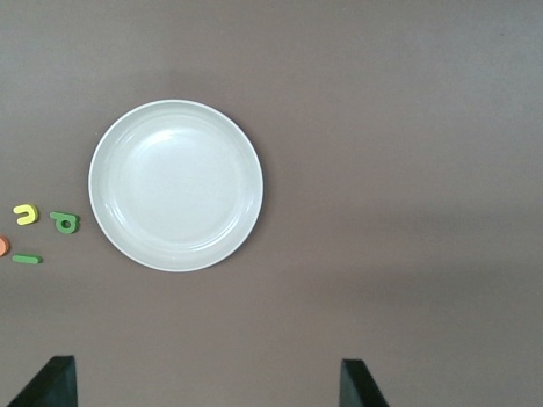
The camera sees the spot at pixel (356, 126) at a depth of 53 centimeters.
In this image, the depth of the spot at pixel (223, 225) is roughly 53 centimeters.
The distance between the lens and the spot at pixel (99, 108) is 51 centimeters.
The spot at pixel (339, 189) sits 54 centimeters from the camera.
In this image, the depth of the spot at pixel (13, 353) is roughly 56 centimeters.
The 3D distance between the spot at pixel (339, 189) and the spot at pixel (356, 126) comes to 8 centimeters.
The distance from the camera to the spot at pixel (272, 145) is 53 centimeters.
